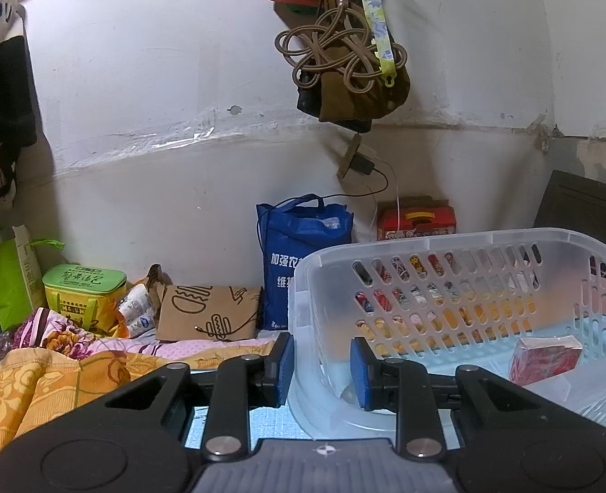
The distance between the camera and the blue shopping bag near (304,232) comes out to 84.9 cm.
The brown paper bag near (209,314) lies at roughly 92.7 cm from the camera.
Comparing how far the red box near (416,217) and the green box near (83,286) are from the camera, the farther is the red box.
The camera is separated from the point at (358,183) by 95.9 cm.
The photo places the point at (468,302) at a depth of 26.0 cm.
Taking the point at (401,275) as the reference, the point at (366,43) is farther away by 37.6 cm.
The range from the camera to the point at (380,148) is 94.7 cm.
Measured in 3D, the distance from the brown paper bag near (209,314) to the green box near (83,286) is 38.4 cm.
